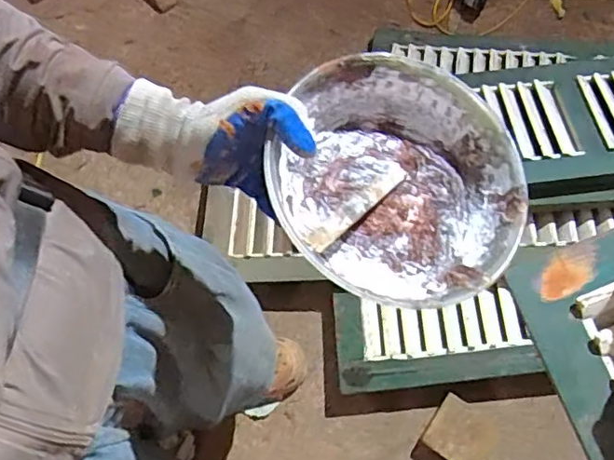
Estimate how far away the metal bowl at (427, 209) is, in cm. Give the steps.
Edge pixels: (265, 181), (526, 181)
Actual span ≈ 21.5 cm
Apparent span = 526 − 265 = 261 px
Focal length ≈ 570 px
Depth = focal length × actual span / apparent span = 570 × 21.5 / 261 = 47.0 cm
